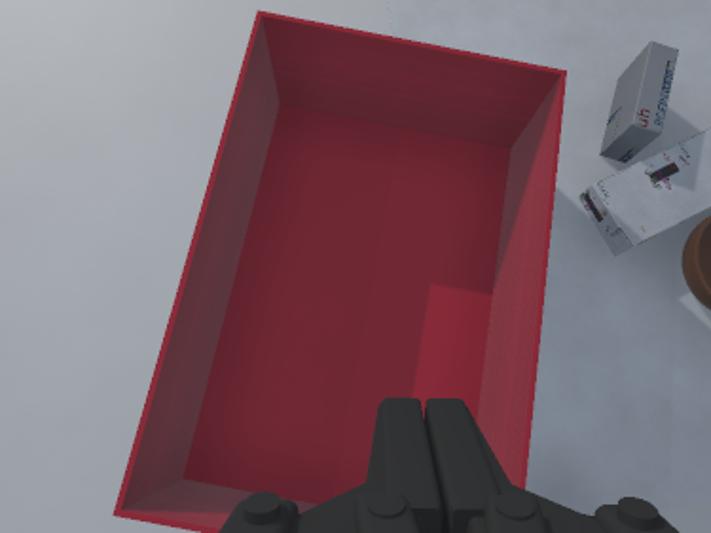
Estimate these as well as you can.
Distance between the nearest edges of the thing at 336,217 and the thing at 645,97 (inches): 2.5
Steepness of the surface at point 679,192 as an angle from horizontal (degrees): 0
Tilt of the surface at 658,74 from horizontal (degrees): 0
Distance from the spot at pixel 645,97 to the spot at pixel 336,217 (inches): 8.6
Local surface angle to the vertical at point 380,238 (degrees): 90
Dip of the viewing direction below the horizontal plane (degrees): 77
